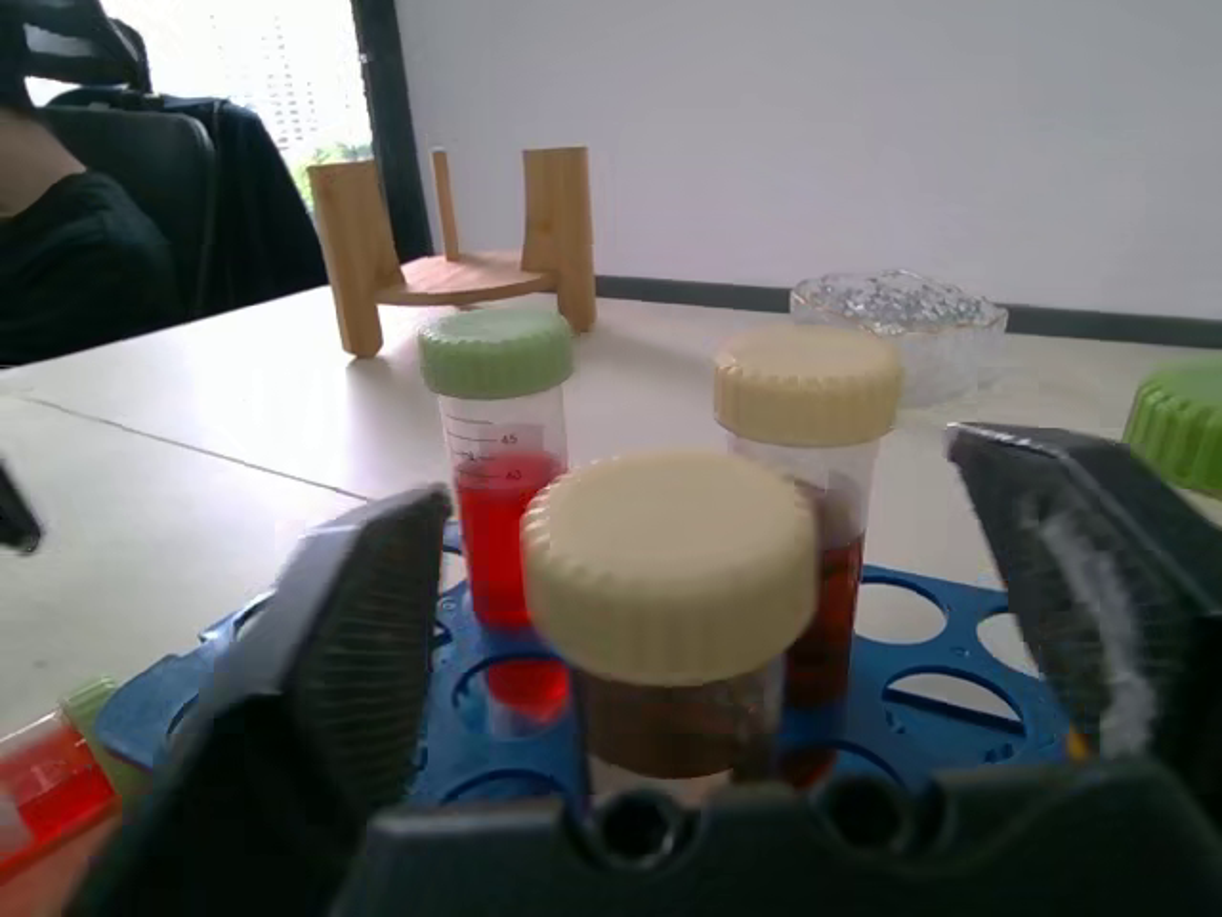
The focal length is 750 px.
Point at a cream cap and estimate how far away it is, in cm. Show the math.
Location: (669, 562)
Edge pixels: (526, 568), (814, 568)
Apparent size = 814 - 526 = 288 px
Physical size ≈ 3.2 cm
Distance from the camera = focal length · physical size / apparent size = 750 · 3.2 / 288 = 8.3 cm
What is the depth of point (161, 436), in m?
0.423
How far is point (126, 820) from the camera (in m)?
0.056
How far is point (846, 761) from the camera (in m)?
0.135
